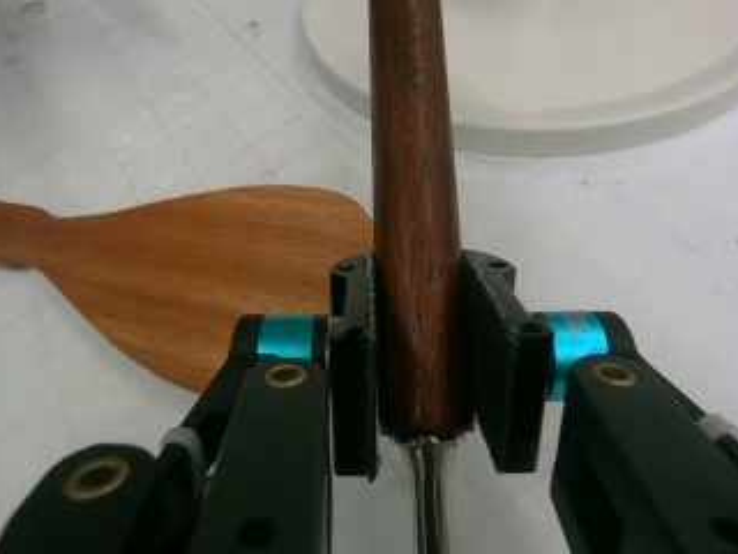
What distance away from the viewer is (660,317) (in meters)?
0.135

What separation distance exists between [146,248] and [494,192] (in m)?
0.118

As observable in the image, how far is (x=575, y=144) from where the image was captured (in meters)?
0.167

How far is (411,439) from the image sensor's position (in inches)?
3.31

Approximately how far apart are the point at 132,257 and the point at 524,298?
0.127 m

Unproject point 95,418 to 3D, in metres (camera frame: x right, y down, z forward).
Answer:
(-0.080, 0.041, 0.145)

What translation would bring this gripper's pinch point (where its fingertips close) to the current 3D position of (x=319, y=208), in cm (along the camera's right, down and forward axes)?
(-2.5, -2.8, 5.2)

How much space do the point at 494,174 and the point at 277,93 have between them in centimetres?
10.3

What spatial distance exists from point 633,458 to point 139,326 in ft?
0.456

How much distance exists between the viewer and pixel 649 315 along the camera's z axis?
13.6 centimetres

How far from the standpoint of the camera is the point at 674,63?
171mm

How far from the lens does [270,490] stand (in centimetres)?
4.9

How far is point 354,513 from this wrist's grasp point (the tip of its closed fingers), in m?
0.053

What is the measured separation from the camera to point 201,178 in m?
0.193

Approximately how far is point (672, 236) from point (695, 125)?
4.8 centimetres

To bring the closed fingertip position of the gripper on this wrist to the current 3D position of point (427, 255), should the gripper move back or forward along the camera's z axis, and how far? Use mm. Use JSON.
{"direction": "back", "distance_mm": 26}

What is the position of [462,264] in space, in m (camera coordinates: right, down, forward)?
(0.017, -0.002, 0.091)

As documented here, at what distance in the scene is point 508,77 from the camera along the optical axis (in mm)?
181

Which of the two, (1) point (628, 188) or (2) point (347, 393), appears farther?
(1) point (628, 188)

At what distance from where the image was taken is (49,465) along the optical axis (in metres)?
0.140

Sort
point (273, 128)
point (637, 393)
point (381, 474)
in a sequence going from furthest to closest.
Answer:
point (273, 128) → point (381, 474) → point (637, 393)

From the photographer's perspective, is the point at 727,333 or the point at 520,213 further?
the point at 520,213

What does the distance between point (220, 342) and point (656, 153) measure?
152mm

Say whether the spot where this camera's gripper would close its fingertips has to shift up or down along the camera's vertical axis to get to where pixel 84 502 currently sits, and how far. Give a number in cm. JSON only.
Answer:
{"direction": "down", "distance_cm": 1.6}

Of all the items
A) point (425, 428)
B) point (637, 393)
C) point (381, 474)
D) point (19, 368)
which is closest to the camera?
point (637, 393)

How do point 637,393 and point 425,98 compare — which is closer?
point 637,393

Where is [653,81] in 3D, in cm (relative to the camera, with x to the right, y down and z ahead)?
(9.6, -6.6, 16.7)
